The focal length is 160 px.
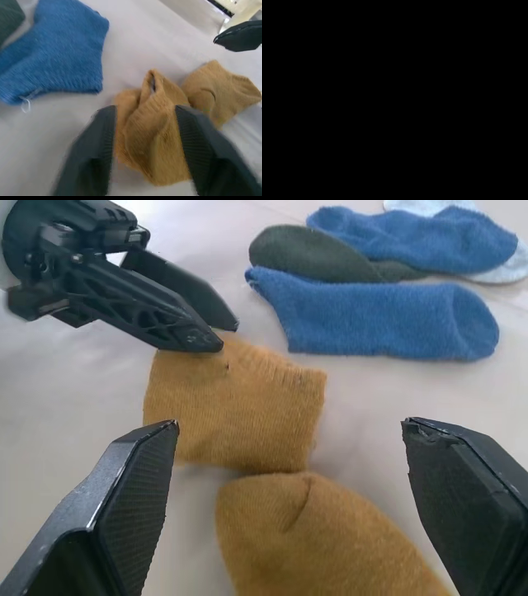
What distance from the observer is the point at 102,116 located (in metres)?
0.092

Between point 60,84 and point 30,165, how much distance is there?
5.9 cm

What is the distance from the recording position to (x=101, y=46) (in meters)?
0.169

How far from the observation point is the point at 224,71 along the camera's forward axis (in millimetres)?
222

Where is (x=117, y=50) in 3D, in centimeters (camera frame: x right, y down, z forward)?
(-1.5, -5.4, 18.2)

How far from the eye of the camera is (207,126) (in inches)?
2.87

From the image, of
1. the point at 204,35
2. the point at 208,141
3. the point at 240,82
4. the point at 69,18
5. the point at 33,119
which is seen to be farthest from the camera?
the point at 204,35

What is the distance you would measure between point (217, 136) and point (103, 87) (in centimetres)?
9.9

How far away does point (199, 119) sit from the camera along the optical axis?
7.6 centimetres

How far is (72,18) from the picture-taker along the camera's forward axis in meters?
0.165

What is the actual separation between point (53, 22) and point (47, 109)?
9.1cm

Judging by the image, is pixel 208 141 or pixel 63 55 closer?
pixel 208 141

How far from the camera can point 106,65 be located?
162mm

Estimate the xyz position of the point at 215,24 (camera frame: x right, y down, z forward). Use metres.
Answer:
(0.189, -0.166, 0.357)

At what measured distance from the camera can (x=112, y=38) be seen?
19.2 cm

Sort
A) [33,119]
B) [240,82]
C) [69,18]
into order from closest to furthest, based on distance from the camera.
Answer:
[33,119]
[69,18]
[240,82]

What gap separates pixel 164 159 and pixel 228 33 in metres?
0.135

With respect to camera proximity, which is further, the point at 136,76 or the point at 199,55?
the point at 199,55

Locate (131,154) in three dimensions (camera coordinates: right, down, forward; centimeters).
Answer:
(0.0, 3.8, 10.8)

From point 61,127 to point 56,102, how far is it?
0.072 feet

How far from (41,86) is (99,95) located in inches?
1.73

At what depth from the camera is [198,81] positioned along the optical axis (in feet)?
0.609

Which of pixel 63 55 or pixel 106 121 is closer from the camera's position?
pixel 106 121
